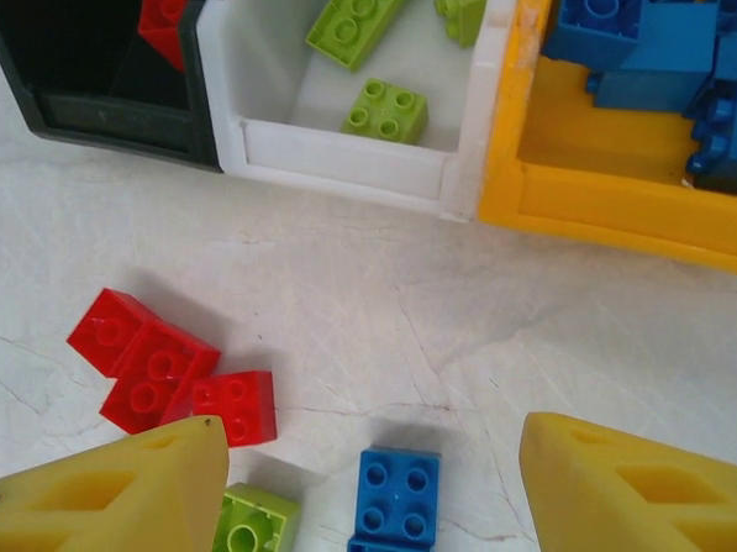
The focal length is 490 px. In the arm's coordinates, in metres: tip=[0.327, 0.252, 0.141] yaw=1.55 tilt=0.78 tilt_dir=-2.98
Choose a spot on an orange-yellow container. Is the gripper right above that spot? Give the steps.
Orange-yellow container: at (619, 190)
Spot straight below the gripper: (424, 422)
Error right in the image ≈ 0.078 m
Error up in the image ≈ 0.081 m
Image right, in the arm's axes = (cos(yaw), sin(yaw)) = (cos(1.55), sin(1.55)) = (0.021, 1.000)
Image up, in the arm's axes = (-sin(yaw), cos(yaw)) = (-1.000, 0.021)
Move = error right × image right + error up × image up = 0.078 × (0.021, 1.000) + 0.081 × (-1.000, 0.021) = (-0.079, 0.080) m
Goal = tip + move = (0.327, 0.252) + (-0.079, 0.080) = (0.248, 0.332) m
Length of the move = √((-0.079)² + 0.080²) = 0.112 m
Lined up (within 0.02 m)? 0.112 ≥ 0.02, so no
